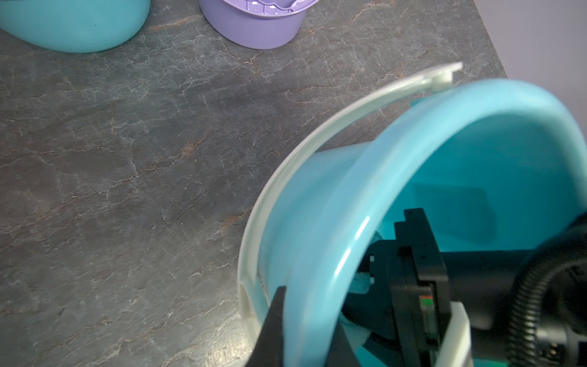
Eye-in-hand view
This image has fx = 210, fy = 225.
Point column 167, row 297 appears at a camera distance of 0.227 metres.
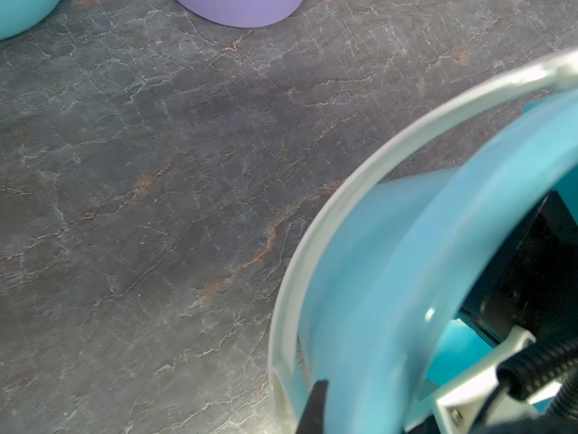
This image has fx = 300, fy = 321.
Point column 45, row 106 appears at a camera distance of 0.288 metres.
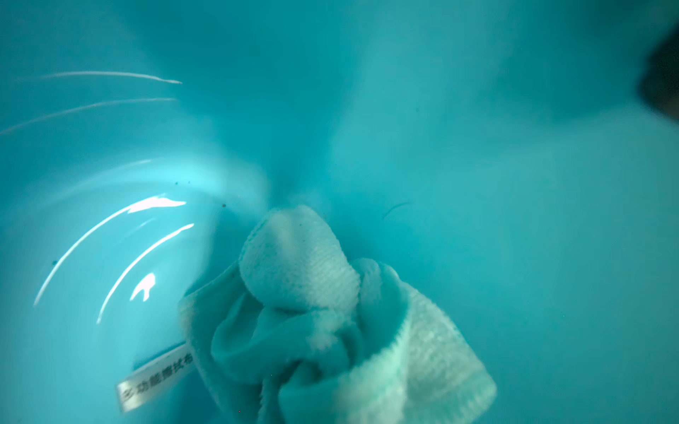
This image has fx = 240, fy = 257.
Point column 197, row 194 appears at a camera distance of 0.100 metres.
